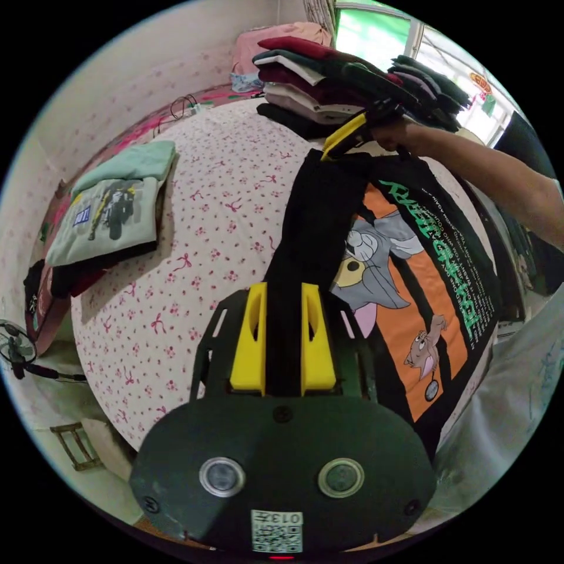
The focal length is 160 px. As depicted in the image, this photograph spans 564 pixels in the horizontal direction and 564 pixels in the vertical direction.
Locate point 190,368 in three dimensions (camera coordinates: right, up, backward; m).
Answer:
(-0.131, -0.114, -0.190)

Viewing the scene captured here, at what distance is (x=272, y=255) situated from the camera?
235 mm

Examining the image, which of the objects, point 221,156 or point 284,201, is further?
point 221,156

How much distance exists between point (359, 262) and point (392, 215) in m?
0.141

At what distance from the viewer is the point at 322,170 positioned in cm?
27.4

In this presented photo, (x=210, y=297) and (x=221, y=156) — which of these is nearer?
(x=210, y=297)

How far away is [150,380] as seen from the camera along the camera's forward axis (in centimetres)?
17.9

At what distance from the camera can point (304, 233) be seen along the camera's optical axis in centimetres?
23.7

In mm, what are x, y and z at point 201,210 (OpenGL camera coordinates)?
(-151, 136, -259)

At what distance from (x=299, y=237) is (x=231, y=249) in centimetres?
10.3

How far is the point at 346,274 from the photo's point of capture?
227 mm

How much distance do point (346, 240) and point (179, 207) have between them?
1.028 ft

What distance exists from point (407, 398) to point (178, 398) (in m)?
0.344

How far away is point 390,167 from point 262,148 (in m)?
0.327

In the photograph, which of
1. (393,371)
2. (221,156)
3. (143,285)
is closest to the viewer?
(393,371)

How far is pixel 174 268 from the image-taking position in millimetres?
228

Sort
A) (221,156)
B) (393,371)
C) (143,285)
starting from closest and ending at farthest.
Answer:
(393,371) < (143,285) < (221,156)

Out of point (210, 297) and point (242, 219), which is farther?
point (242, 219)

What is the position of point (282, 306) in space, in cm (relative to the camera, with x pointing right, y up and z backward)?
(-0.3, -2.6, -21.1)

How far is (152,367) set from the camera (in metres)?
0.185

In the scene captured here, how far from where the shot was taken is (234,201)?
264mm

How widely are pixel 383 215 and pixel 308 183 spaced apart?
0.493 ft

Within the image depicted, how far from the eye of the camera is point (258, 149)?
1.027 ft
